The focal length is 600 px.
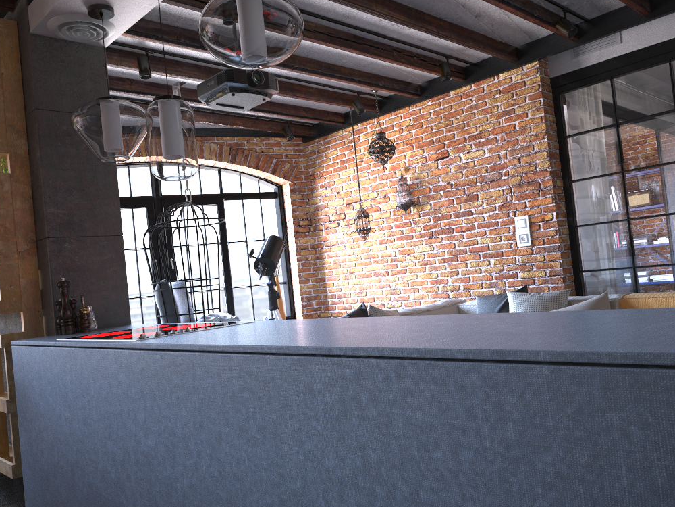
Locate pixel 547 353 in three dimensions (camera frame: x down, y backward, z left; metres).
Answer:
(0.16, -0.93, -0.33)

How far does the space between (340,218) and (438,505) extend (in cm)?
562

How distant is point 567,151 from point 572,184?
286 millimetres

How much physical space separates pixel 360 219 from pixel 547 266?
6.17 feet

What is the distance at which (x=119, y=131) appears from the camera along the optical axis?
280 cm

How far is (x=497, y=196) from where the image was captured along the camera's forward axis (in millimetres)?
5251

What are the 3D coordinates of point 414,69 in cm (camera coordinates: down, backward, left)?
(-151, -492, -63)

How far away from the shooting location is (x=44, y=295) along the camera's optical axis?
3137 millimetres

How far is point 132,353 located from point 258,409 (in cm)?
68

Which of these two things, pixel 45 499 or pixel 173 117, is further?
pixel 45 499

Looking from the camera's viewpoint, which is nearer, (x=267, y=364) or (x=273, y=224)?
(x=267, y=364)

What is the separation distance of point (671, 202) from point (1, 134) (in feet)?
14.6

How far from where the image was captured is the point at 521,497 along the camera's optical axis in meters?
0.98

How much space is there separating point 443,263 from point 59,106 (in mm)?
3643

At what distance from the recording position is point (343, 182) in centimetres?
659

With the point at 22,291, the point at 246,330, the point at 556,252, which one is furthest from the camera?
the point at 556,252

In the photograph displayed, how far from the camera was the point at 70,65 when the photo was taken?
10.7ft

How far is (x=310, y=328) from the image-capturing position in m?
1.80

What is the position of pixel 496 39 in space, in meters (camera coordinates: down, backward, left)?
(-1.70, -4.78, -1.27)

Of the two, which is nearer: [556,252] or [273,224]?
[556,252]

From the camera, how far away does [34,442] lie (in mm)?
2736

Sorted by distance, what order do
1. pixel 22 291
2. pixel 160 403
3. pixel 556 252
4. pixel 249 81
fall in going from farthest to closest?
pixel 556 252, pixel 249 81, pixel 22 291, pixel 160 403

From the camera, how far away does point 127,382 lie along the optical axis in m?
2.01
